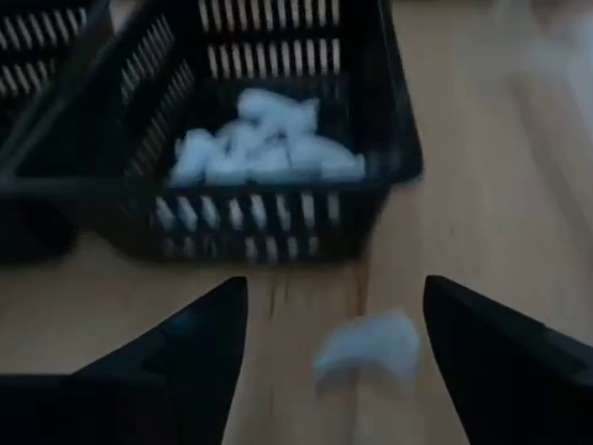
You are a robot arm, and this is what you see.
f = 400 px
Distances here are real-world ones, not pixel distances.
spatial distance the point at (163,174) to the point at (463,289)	14 centimeters.
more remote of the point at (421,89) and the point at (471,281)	The point at (421,89).
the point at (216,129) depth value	20 centimeters.
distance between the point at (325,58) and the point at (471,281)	15 centimeters.
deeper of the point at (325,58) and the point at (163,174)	The point at (325,58).
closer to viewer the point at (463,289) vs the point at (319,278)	The point at (463,289).
